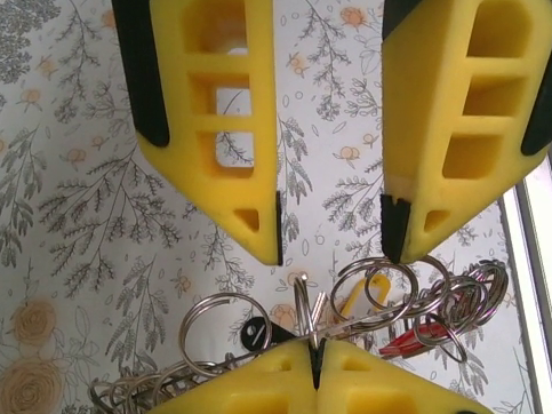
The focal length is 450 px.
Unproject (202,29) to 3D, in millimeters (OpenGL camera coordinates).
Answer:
(-14, 33, -84)

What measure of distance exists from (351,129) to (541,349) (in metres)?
0.20

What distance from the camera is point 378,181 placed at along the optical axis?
0.32 metres

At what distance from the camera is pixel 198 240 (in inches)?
12.19

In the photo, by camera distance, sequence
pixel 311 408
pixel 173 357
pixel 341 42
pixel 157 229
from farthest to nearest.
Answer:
pixel 341 42 → pixel 157 229 → pixel 173 357 → pixel 311 408

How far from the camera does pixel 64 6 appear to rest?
39.3 cm

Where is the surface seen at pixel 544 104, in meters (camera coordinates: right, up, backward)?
(0.050, 0.019, -0.079)

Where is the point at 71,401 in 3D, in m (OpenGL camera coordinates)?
(-0.124, -0.118, -0.279)

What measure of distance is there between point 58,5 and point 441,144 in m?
0.41

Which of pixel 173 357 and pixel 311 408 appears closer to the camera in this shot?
pixel 311 408

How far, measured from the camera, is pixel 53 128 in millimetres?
349

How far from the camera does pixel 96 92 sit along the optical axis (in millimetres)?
358

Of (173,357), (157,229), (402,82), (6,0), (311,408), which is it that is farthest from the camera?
(6,0)

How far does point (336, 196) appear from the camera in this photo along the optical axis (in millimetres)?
314

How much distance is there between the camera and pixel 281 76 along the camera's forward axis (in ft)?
1.16

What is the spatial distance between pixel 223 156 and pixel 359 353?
0.26m

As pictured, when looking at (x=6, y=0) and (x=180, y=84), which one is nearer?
(x=180, y=84)

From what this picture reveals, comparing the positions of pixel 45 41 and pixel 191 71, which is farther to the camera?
pixel 45 41

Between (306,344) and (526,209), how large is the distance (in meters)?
0.28

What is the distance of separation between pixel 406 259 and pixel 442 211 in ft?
0.04

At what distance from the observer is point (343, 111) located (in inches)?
13.29

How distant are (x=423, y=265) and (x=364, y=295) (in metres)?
0.04

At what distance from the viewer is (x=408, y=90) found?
0.09 meters
